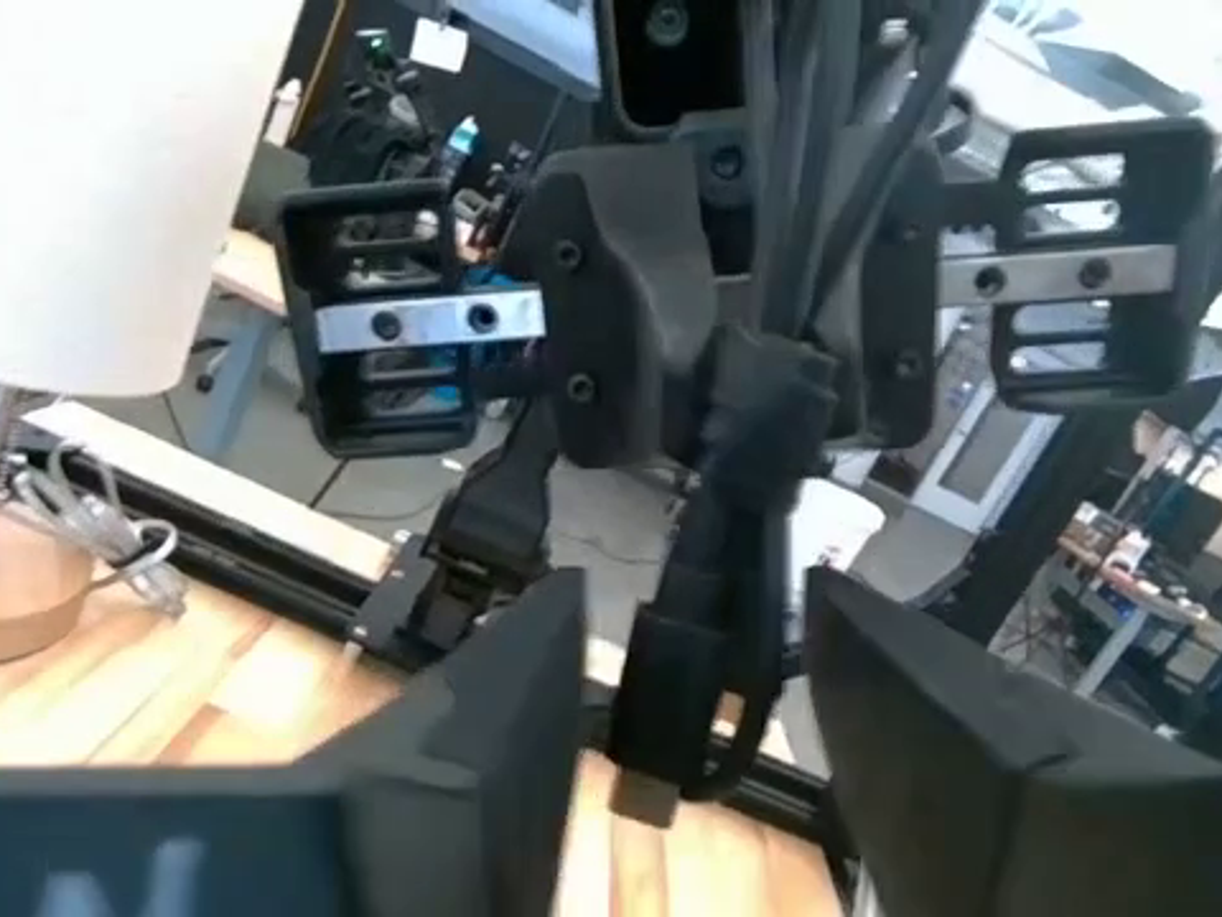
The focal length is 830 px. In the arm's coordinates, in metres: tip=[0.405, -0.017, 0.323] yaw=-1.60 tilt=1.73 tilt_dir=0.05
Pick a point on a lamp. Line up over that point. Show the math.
Lamp: pixel (62, 118)
Where the gripper would land: (701, 609)
Error right in the picture ≈ -0.290 m
Error up in the picture ≈ 0.275 m
Picture right, in the arm's axes = (cos(yaw), sin(yaw)) = (cos(-1.60), sin(-1.60)) = (-0.029, -1.000)
Picture up, in the arm's axes = (-sin(yaw), cos(yaw)) = (1.000, -0.029)
Move = error right · picture right + error up · picture up = -0.290 · (-0.029, -1.000) + 0.275 · (1.000, -0.029) = (0.283, 0.282) m
Goal = tip + move = (0.405, -0.017) + (0.283, 0.282) = (0.688, 0.265) m
Distance to move = √(0.283² + 0.282²) = 0.400 m
Already lined up (within 0.02 m)? 0.400 ≥ 0.02, so no
